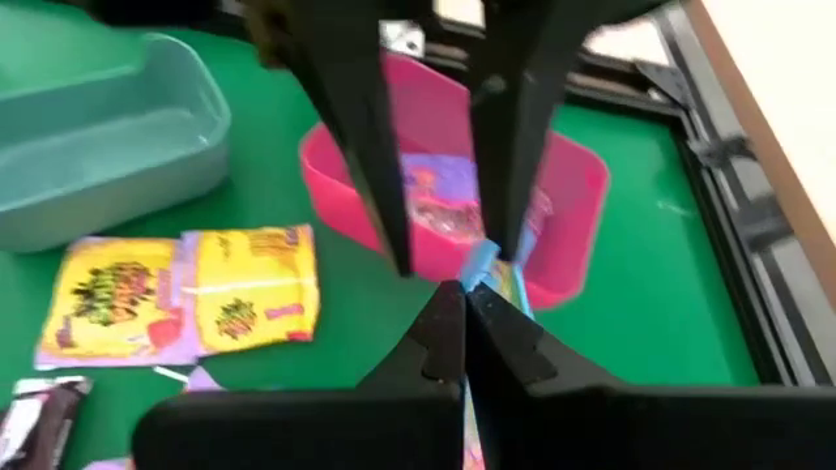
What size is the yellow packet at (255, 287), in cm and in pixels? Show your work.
True span ~ 8.0 cm
Opposite edges: (183, 295), (317, 282)
Apparent span = sqrt((317 - 183)**2 + (295 - 282)**2) = 135 px
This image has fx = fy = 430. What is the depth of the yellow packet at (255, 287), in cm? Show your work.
Depth = focal length * true span / apparent span = 430 * 8.0 / 135 = 25.5 cm
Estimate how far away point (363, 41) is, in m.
0.10
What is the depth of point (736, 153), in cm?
42.0
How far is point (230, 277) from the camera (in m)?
0.27
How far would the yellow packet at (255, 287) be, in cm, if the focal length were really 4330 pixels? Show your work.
Depth = focal length * true span / apparent span = 4330 * 8.0 / 135 = 256.6 cm
